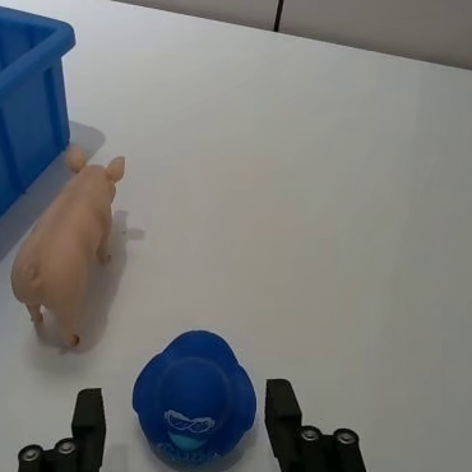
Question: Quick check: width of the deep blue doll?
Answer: 43 mm

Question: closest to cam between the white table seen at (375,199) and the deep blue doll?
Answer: The deep blue doll

